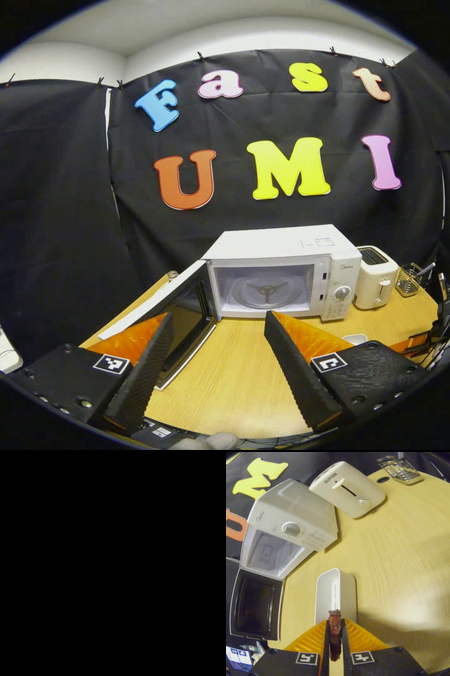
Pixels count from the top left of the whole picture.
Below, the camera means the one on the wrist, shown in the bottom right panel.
(1) What depth would a depth sensor at the camera report for the white dish near (335, 591)?
Solution: approximately 25.5 centimeters
(2) how about the microwave near (288, 530), is it farther than 40 centimeters from the camera
Solution: no
(3) Give me the direct distance from the spot at (271, 624) to the cream toaster near (348, 489).
Solution: approximately 62.5 centimeters
(4) what depth is the spot at (389, 558) at
Solution: approximately 21.0 centimeters
(5) Is the spot at (432, 586) less than 9 centimeters from the camera?
Solution: no
(6) What's the distance from my viewpoint to the cream toaster near (348, 489)?
Solution: approximately 22.3 centimeters
